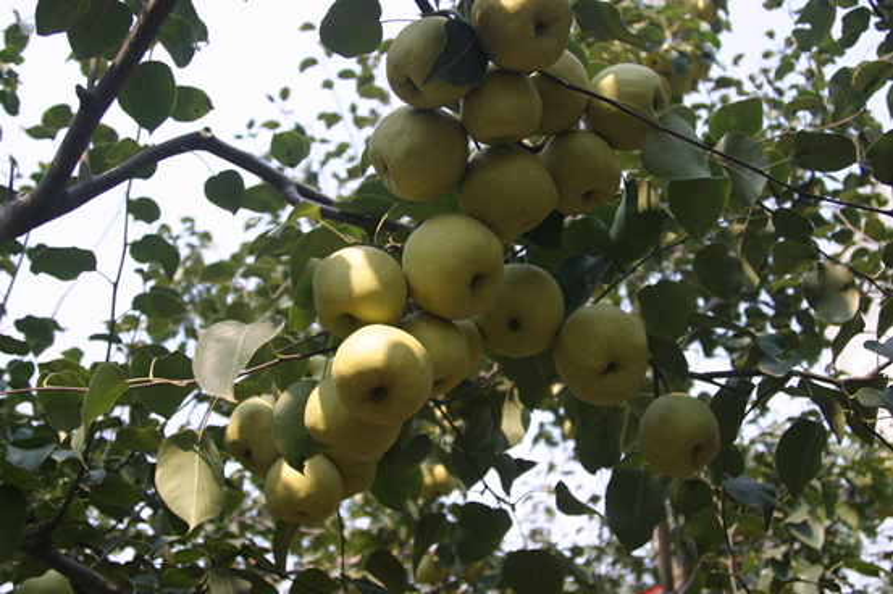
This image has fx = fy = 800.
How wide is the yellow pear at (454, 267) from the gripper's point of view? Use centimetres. Roughly 7.3 centimetres.
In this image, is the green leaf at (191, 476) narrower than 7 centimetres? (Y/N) Y
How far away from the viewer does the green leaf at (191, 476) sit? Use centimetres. Looks like 60.3 centimetres.
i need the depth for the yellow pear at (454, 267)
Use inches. I'd say 22.8 inches.
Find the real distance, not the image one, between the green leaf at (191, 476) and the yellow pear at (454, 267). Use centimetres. The distance is about 25.4 centimetres.
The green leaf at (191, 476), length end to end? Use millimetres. It's 71 millimetres long.
